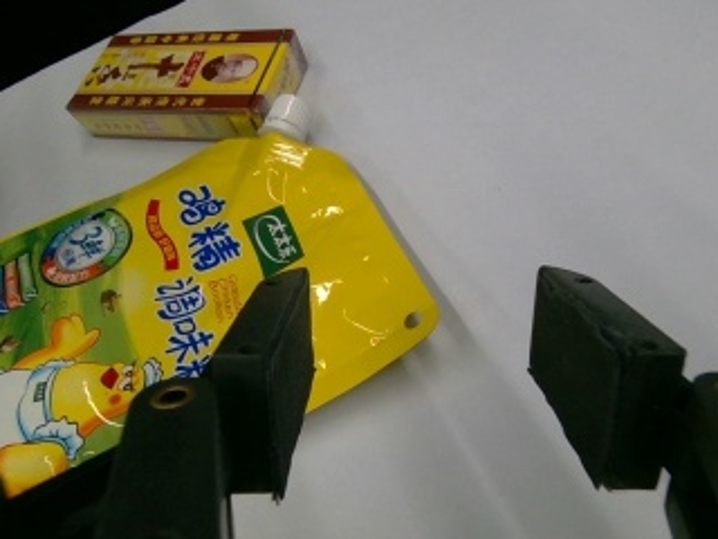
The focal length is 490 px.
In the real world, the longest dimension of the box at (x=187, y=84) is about 124 millimeters.
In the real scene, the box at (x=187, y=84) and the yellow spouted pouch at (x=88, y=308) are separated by 124 millimeters, point to point.
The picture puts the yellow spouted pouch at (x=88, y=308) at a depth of 199 millimeters.
